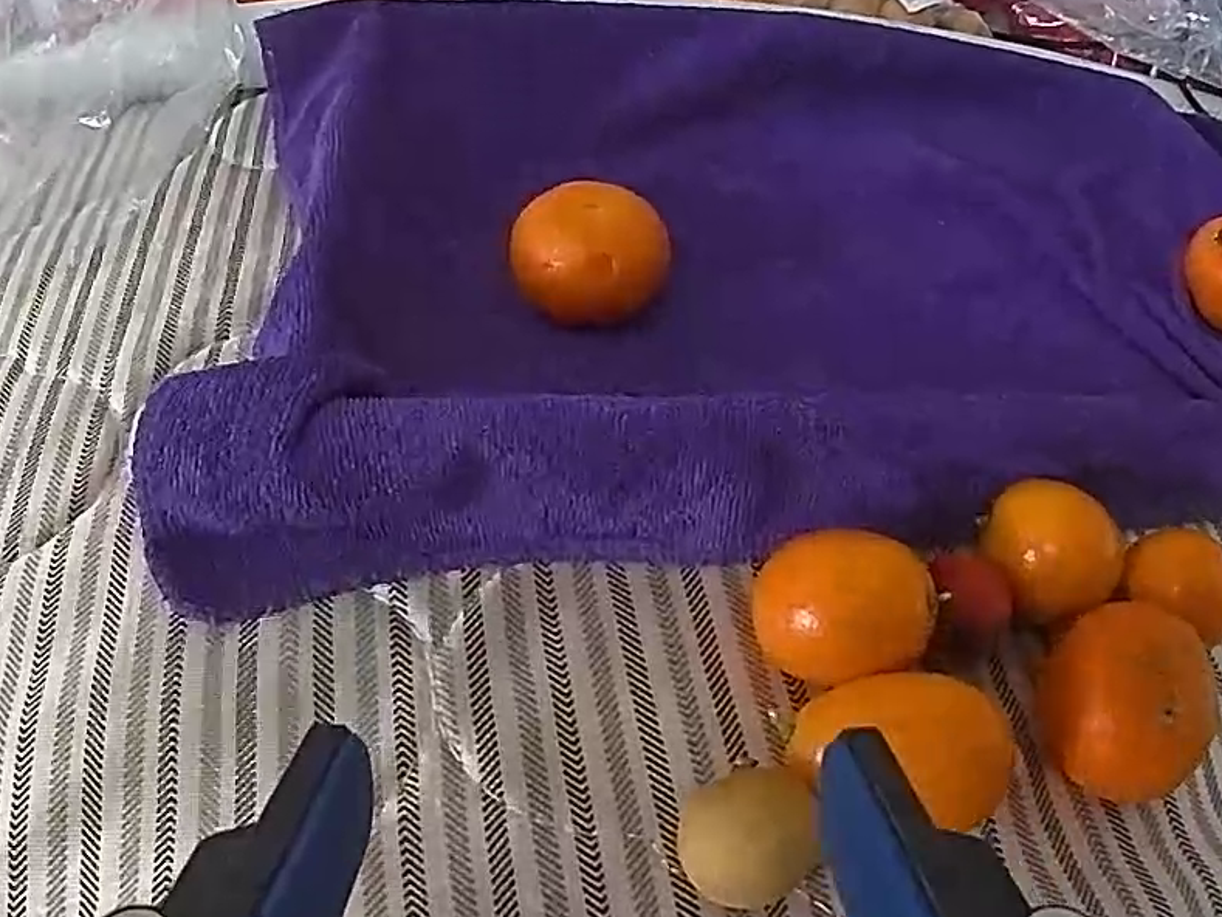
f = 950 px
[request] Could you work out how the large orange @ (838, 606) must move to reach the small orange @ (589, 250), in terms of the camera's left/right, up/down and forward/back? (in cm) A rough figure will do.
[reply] left 5 centimetres, up 8 centimetres, forward 5 centimetres
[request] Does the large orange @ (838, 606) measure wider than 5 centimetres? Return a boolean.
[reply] false
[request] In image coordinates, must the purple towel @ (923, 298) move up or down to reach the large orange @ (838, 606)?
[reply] down
